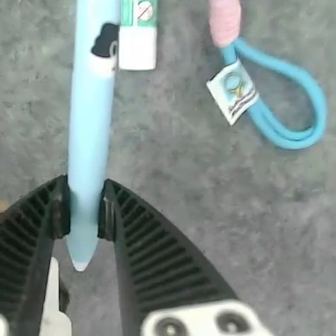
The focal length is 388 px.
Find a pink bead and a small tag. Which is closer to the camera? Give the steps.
Pink bead: pixel (223, 16), depth ≈ 20.5 cm
Small tag: pixel (233, 90), depth ≈ 22.7 cm
Compare the depths: 20.5 < 22.7
Answer: pink bead
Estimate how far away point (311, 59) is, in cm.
23.3
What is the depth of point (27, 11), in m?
0.204
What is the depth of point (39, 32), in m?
0.207
